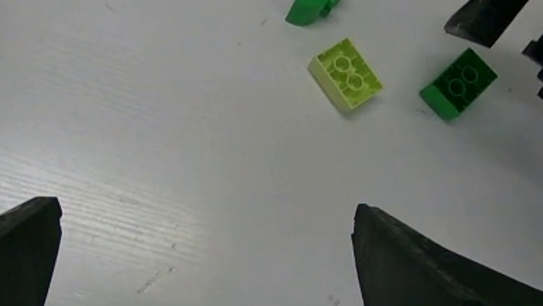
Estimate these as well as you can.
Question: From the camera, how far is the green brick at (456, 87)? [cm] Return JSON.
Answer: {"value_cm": 40.8}

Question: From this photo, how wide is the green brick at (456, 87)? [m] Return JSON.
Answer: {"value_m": 0.031}

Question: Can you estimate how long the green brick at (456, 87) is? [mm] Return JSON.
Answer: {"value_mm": 52}

